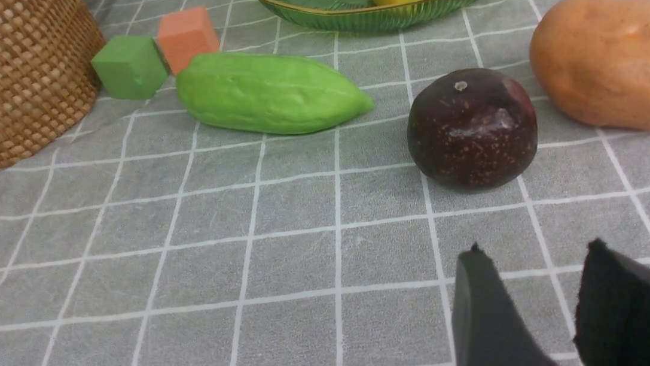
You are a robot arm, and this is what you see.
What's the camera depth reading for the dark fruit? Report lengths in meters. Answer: The estimated depth of the dark fruit from the camera is 0.253 meters.
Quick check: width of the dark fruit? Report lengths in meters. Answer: Measured across, the dark fruit comes to 0.062 meters.
